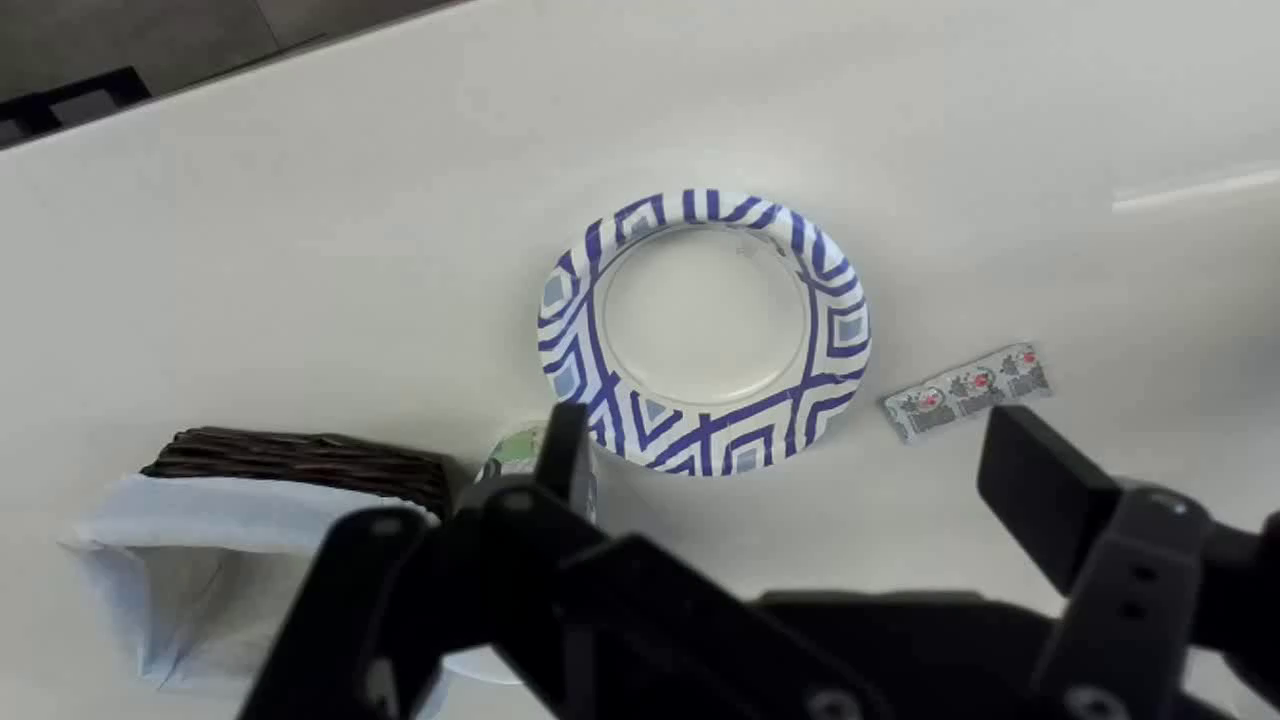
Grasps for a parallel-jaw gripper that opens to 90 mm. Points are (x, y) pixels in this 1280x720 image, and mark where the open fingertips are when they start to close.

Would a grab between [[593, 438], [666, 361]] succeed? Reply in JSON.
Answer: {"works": true}

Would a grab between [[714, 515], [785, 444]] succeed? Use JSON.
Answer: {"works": false, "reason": "finger_hits_object"}

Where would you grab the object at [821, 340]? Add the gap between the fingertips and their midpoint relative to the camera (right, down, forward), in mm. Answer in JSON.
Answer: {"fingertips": [[529, 311], [710, 319]], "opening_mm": 89, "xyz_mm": [-13, -23, 356]}

